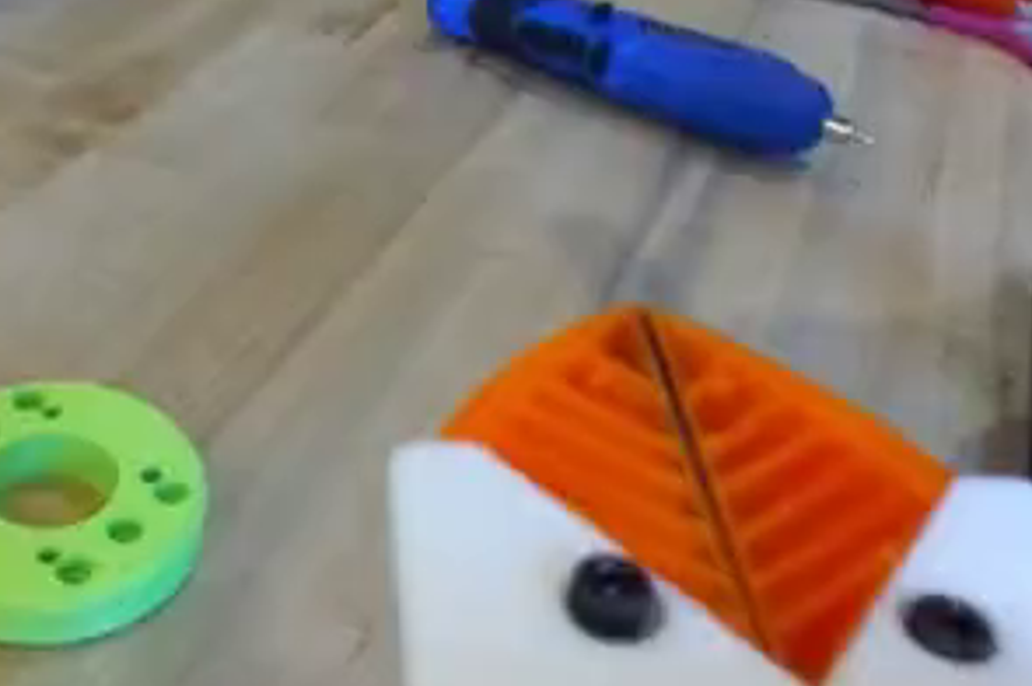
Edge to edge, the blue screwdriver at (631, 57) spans 4 centimetres.
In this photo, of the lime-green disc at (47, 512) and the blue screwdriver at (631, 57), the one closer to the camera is the lime-green disc.
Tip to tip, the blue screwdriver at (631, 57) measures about 21 centimetres.
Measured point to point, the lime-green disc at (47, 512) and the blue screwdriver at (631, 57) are 37 centimetres apart.
